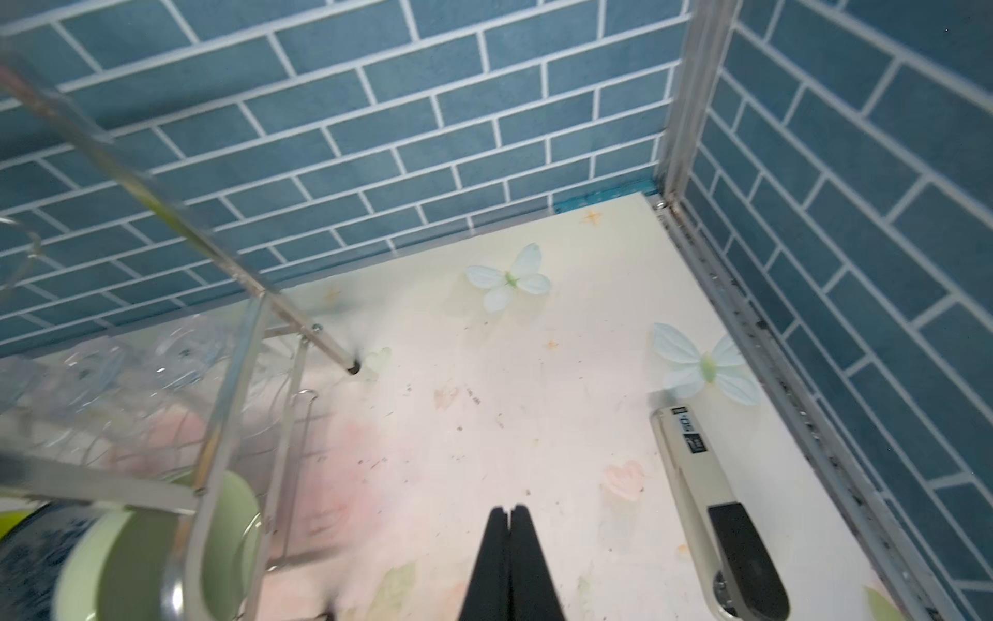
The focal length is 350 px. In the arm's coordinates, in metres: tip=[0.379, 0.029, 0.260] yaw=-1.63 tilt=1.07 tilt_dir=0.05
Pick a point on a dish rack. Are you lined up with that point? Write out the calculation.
Dish rack: at (201, 456)
Where the gripper would land if lowered straight down: (555, 561)
Error right in the picture ≈ -0.213 m
Error up in the picture ≈ 0.050 m
Picture right, in the arm's axes = (cos(yaw), sin(yaw)) = (cos(-1.63), sin(-1.63)) = (-0.059, -0.998)
Picture up, in the arm's axes = (-sin(yaw), cos(yaw)) = (0.998, -0.059)
Move = error right × picture right + error up × picture up = -0.213 × (-0.059, -0.998) + 0.050 × (0.998, -0.059) = (0.062, 0.210) m
Goal = tip + move = (0.379, 0.029) + (0.062, 0.210) = (0.441, 0.239) m
Length of the move = √(0.062² + 0.210²) = 0.219 m
Lined up (within 0.02 m)? 0.219 ≥ 0.02, so no
